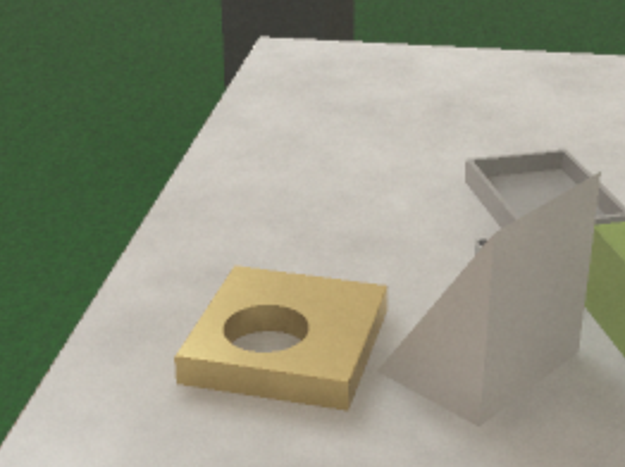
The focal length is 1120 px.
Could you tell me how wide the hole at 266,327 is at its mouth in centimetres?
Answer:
3.5 centimetres
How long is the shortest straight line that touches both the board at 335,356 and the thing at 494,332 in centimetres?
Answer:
0.5 centimetres
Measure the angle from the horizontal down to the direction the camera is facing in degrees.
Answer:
29 deg
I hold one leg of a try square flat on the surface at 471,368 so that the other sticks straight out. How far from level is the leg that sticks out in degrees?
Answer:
1 deg
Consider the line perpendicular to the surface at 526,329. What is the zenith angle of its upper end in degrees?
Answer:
90 deg
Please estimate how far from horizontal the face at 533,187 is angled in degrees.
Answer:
0 deg
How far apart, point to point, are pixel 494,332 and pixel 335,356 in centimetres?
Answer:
6.8 centimetres
